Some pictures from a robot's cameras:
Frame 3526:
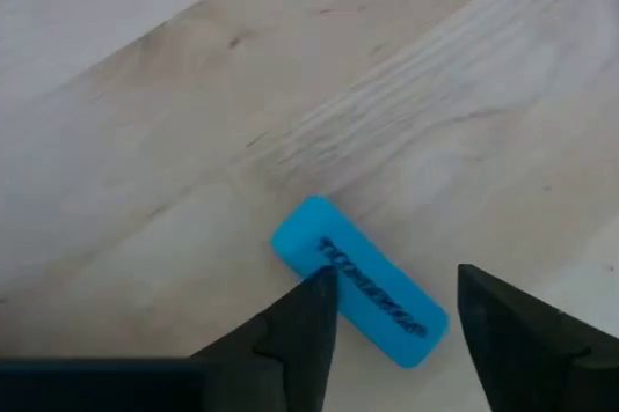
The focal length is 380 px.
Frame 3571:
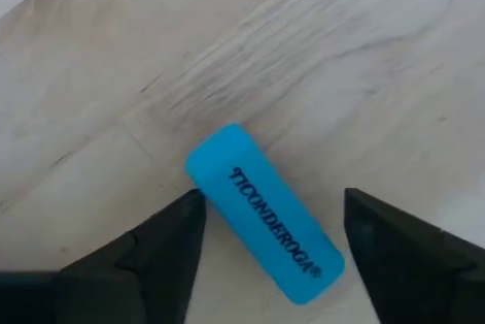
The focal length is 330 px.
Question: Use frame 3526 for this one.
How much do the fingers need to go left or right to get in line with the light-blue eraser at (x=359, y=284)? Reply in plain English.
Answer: The sideways correction needed to align the end effector with the light-blue eraser at (x=359, y=284) is 0.4 inches to the left.

